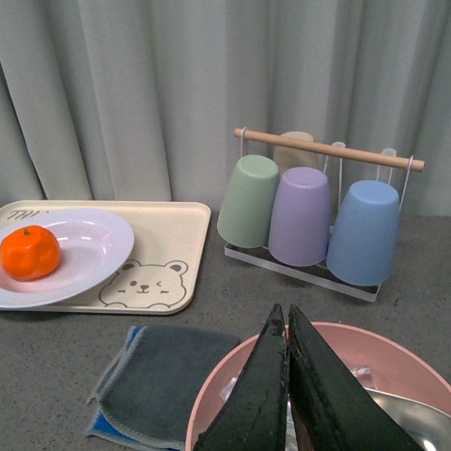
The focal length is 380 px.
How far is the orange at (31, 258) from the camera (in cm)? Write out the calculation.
Physical span ≈ 7.1 cm
Edges: (21, 228), (37, 277)
Apparent span = √((37 − 21)² + (277 − 228)²) = 52 px
Distance from the camera = focal length × physical span / apparent span = 380 × 7.1 / 52 = 51.9 cm
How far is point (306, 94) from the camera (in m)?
0.58
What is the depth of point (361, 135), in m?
0.64
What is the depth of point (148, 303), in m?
0.49
